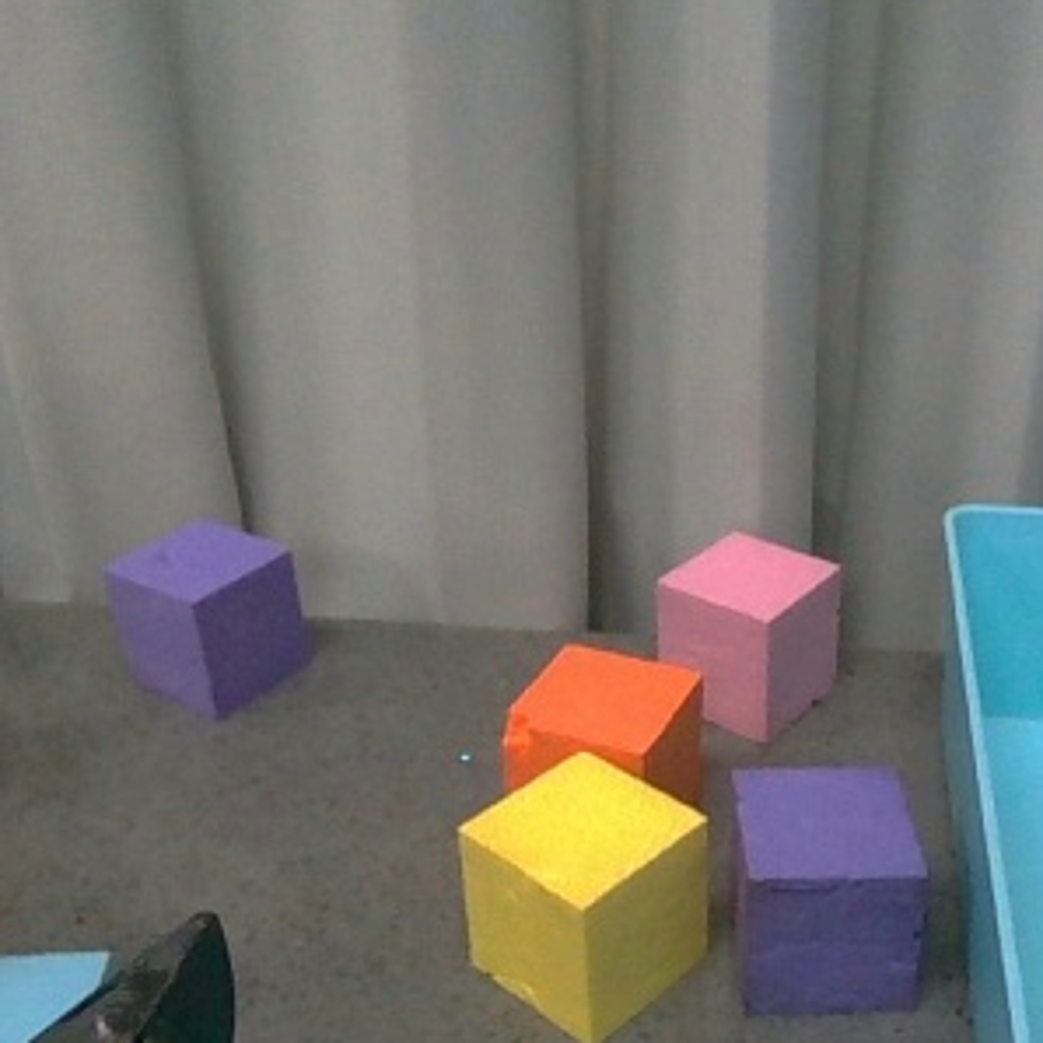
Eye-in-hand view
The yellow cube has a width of 3.6 in.
